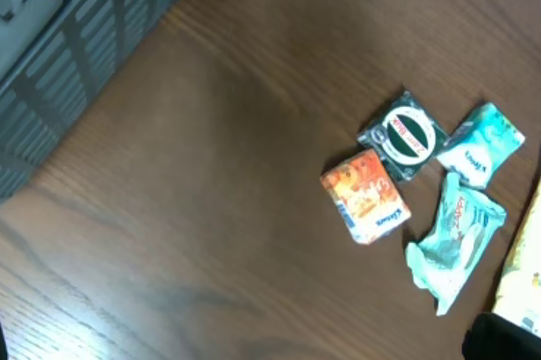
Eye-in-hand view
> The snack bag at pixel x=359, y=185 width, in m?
It measures about 0.054 m.
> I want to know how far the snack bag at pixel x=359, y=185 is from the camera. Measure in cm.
Estimated at 43.0 cm.
